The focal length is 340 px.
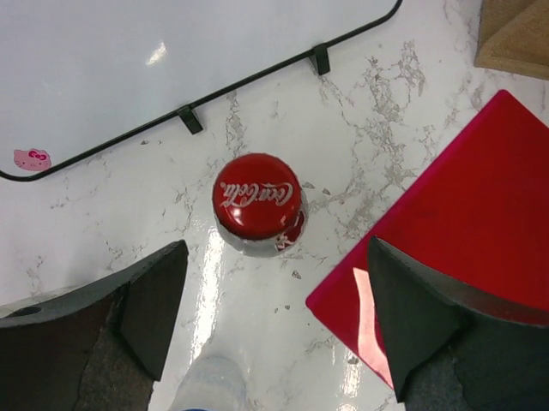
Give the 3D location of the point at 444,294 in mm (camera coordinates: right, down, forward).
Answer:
(42, 22, 84)

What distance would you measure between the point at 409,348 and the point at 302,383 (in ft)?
0.888

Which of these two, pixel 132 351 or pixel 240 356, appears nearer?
pixel 132 351

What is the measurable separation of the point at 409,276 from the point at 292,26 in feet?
0.911

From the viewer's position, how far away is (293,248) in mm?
343

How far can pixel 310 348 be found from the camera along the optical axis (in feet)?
1.103

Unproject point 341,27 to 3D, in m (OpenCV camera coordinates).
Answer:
(0.060, -0.173, 0.321)

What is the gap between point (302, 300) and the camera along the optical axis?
0.339 m

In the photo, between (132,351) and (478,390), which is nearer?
(478,390)

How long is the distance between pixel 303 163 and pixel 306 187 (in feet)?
0.083

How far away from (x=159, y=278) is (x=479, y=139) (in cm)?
36.0

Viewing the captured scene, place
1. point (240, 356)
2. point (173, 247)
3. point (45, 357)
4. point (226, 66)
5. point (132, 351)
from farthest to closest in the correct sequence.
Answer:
point (240, 356) > point (226, 66) > point (173, 247) > point (132, 351) > point (45, 357)

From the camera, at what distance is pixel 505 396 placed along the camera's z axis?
2.41 inches

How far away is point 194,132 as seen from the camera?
334 millimetres

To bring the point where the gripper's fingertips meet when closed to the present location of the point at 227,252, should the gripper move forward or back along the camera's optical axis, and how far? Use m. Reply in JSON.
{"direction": "forward", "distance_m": 0.191}

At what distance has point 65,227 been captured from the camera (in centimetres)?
33.7

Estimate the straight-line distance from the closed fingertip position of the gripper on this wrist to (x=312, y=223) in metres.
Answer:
0.198

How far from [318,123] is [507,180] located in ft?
0.683

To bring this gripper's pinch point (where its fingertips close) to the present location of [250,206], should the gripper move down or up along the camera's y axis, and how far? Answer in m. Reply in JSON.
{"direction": "up", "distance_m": 0.019}

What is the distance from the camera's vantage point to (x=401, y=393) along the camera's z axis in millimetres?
107

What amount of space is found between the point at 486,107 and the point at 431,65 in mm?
74

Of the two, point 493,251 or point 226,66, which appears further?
point 493,251

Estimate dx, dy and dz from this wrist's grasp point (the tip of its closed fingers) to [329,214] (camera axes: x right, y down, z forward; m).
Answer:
(0.053, -0.011, 0.196)

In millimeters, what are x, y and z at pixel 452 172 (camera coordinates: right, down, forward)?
(182, -36, 351)

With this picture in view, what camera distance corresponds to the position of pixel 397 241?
1.129 ft

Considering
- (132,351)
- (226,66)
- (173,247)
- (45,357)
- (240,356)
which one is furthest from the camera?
(240,356)

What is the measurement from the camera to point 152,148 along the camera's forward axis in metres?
0.344
